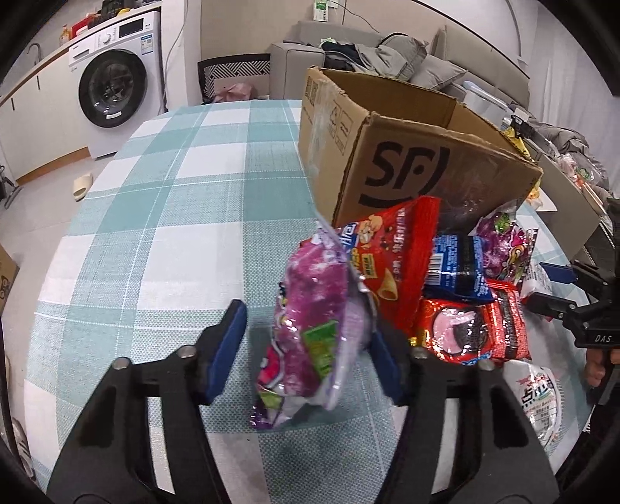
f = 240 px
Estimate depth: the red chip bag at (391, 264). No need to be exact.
11 centimeters.

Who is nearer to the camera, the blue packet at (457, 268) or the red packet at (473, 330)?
The red packet is closer.

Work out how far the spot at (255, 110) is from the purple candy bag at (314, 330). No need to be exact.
roughly 40 centimeters

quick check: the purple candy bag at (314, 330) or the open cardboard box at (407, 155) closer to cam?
The purple candy bag is nearer.

